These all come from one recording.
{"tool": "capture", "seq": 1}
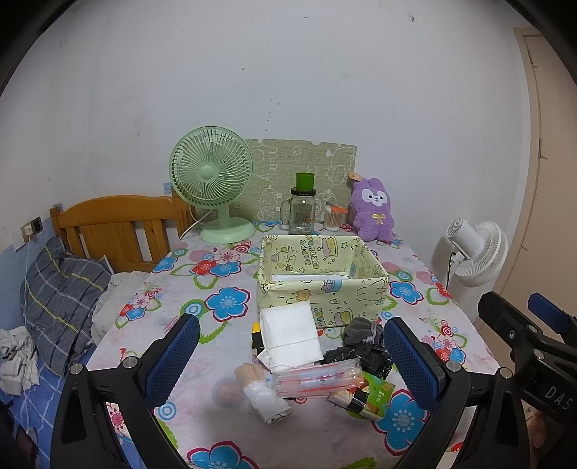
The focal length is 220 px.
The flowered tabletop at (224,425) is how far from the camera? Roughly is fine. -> 19 centimetres
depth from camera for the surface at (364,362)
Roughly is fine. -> 25 centimetres
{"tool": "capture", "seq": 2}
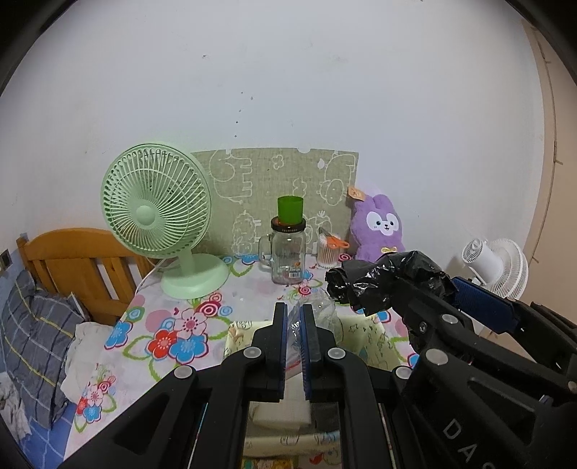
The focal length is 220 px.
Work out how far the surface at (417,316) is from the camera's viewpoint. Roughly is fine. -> 8 centimetres
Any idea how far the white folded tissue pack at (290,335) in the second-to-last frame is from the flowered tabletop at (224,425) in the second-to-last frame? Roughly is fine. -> 15 centimetres
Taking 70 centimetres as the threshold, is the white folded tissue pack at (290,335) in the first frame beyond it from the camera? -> no
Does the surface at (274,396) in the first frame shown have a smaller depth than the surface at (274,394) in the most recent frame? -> no
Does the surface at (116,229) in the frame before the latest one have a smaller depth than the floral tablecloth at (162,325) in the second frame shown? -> no
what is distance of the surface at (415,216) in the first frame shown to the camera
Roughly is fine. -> 78 centimetres
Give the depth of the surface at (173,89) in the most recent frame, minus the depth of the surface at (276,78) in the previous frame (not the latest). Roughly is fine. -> -17 centimetres
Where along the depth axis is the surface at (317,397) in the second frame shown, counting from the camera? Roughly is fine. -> 6 centimetres
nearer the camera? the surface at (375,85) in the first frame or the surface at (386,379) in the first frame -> the surface at (386,379) in the first frame
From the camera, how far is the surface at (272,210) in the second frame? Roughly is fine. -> 56 centimetres
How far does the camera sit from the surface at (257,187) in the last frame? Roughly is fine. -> 53 centimetres
